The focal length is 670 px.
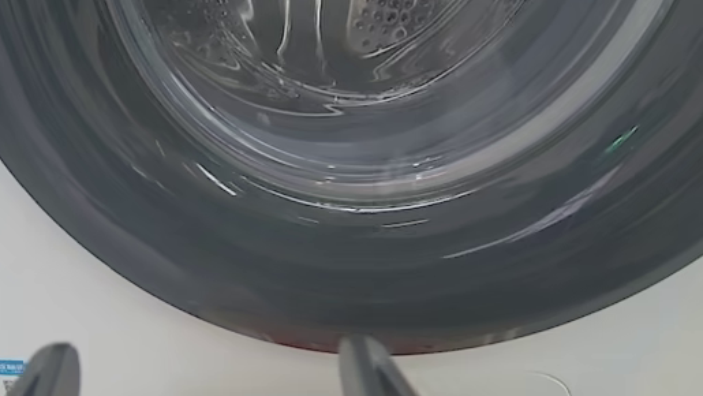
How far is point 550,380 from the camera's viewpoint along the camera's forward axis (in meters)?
0.576

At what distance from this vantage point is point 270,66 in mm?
442

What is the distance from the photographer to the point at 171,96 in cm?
42.0

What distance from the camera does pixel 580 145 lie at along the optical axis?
16.14 inches

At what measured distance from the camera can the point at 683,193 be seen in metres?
0.386

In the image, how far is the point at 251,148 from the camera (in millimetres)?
445

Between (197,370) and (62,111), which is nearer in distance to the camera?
(62,111)

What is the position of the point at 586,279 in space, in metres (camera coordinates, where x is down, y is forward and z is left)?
(0.046, 0.408, -0.126)

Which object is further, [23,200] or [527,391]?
[527,391]

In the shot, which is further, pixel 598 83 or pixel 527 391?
pixel 527 391

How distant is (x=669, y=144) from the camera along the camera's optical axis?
0.388 metres

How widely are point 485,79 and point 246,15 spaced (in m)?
0.153

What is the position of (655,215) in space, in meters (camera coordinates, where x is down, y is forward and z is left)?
(0.010, 0.393, -0.153)

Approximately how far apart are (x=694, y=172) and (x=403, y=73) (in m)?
0.167

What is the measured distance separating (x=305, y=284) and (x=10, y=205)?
0.667 feet

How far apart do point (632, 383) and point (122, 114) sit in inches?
17.83

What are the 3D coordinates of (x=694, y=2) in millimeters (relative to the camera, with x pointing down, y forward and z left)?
(-93, 374, -161)

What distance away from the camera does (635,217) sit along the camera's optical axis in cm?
39.7

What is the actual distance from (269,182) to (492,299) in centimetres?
14.8

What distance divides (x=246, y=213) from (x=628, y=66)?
0.221 meters

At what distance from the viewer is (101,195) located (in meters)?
0.393
